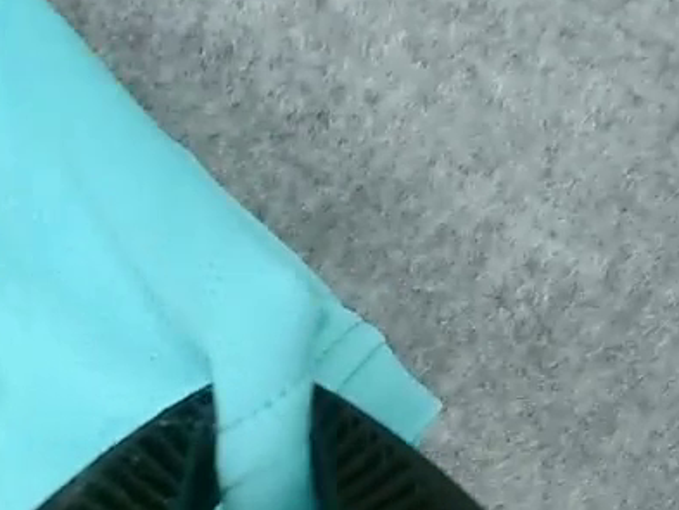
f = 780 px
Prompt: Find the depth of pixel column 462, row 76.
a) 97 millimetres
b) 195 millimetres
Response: b

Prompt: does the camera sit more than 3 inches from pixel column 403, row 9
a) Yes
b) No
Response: a

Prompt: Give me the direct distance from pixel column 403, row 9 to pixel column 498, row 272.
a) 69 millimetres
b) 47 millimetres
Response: a

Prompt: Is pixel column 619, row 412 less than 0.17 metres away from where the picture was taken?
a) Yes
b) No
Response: b

